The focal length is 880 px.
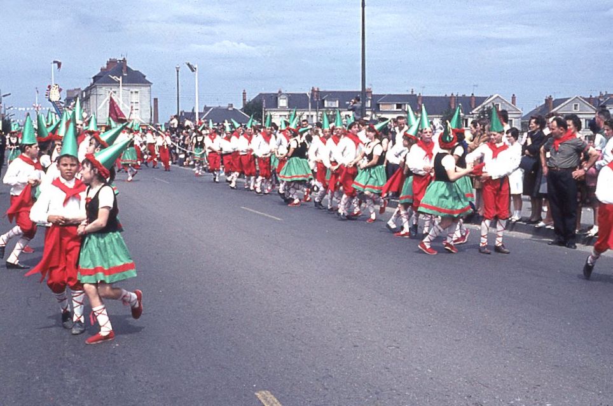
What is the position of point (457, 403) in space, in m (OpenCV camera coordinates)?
(0.93, 1.23, 5.41)

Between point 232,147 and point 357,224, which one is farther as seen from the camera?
point 232,147

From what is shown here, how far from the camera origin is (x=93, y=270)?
6.79 meters

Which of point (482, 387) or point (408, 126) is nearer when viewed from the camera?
point (482, 387)

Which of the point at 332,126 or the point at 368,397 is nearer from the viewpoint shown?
the point at 368,397

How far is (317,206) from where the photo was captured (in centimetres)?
2017

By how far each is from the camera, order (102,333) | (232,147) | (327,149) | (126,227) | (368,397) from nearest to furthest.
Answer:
(368,397)
(102,333)
(126,227)
(327,149)
(232,147)

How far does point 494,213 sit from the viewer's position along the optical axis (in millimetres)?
12406

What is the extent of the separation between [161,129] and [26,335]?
1633 inches

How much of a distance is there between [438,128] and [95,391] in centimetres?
1157

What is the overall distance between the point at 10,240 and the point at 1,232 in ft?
3.23

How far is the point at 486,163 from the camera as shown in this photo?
40.7 ft

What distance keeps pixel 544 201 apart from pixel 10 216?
32.9 feet

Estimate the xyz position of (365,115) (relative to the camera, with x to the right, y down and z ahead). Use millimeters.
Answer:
(1888, -2806, 28266)

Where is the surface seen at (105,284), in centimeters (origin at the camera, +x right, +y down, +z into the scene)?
(-159, 64, 694)

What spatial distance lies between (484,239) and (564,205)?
5.82 feet

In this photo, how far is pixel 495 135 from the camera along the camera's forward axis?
12.5 metres

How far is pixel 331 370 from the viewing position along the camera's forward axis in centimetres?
614

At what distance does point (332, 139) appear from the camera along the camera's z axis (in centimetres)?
1841

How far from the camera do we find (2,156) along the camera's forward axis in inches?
1028

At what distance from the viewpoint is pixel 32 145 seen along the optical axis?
34.7 feet

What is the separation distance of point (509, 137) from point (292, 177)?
279 inches

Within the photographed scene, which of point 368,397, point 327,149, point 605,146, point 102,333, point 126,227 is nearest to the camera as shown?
point 368,397
